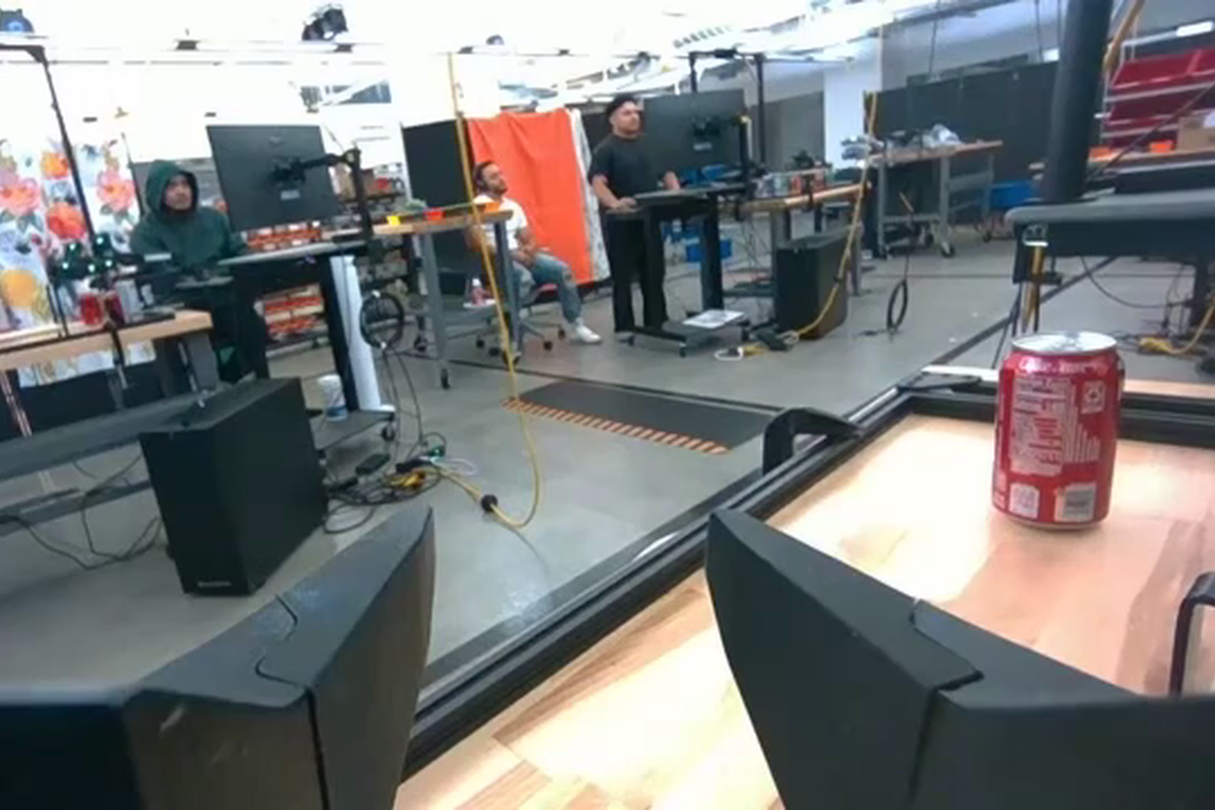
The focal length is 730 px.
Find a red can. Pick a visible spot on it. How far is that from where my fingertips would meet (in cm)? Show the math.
Where the fingertips would meet: at (573, 540), depth ≈ 11.0 cm
Red can: at (1056, 428), depth ≈ 45.8 cm
Forward = object depth - fingertip depth = 45.8 - 11.0 = 34.8 cm
Right of the fingertips ≈ 33.9 cm
Down from the fingertips ≈ -0.9 cm
Distance = sqrt(forward^2 + right^2 + down^2) = sqrt(34.8^2 + 33.9^2 + (-0.9)^2) = 48.6 cm
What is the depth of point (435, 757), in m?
0.36
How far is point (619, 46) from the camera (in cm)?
529.6
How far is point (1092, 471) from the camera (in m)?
0.46
